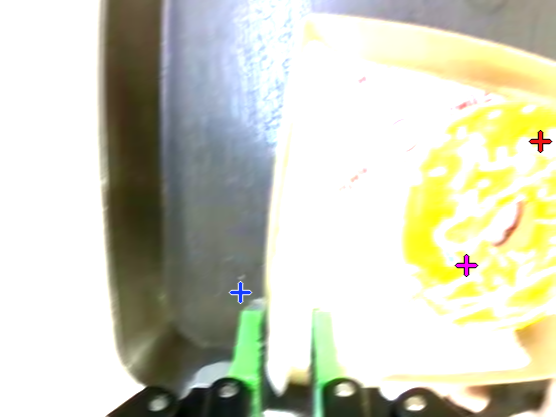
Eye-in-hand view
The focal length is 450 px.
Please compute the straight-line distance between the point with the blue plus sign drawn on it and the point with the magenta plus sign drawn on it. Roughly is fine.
12 centimetres
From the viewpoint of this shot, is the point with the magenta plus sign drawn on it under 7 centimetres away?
no
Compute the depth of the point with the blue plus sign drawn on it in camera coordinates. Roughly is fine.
23 centimetres
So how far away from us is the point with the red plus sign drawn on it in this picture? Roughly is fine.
14 centimetres
